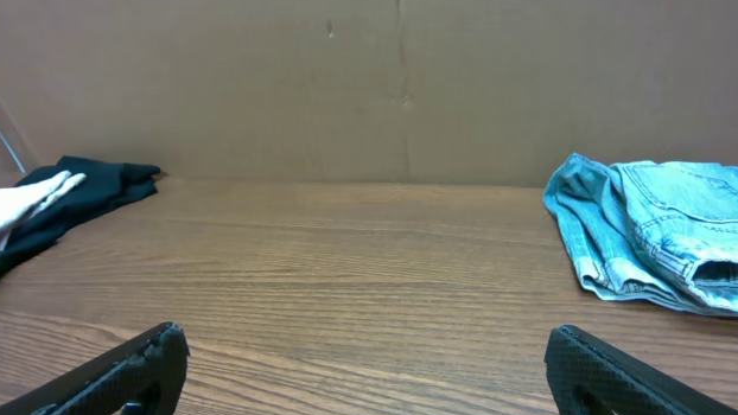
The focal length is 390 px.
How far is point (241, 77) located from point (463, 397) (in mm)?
552

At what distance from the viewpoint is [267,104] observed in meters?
0.63

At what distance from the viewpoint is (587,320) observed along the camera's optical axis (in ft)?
1.12

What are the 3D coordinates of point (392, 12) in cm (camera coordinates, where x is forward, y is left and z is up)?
(52.1, -3.1, 26.6)

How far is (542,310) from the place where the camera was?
0.36 meters

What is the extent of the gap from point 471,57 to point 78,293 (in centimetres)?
57.2

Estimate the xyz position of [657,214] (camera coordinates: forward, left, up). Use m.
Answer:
(0.384, -0.289, -0.006)

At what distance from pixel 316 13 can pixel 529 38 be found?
11.56 inches

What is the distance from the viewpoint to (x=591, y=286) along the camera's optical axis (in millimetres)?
367

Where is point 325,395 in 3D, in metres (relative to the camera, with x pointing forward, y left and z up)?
(0.294, 0.033, -0.143)

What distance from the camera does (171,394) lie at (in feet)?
0.29

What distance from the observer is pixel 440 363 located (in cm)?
31.3

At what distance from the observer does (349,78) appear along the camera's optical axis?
22.78 inches

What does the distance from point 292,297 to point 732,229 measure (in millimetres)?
436

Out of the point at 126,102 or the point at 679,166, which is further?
the point at 126,102

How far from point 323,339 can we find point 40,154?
2.728ft

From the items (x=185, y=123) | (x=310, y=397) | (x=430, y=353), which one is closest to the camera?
(x=310, y=397)

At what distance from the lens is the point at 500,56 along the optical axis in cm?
52.3

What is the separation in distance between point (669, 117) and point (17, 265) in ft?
2.92

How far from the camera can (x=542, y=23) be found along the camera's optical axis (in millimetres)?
493

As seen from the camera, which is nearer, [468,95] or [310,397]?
[310,397]

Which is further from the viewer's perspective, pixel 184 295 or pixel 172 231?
pixel 172 231

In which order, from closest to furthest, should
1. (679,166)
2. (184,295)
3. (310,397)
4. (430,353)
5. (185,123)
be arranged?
(310,397)
(430,353)
(184,295)
(679,166)
(185,123)
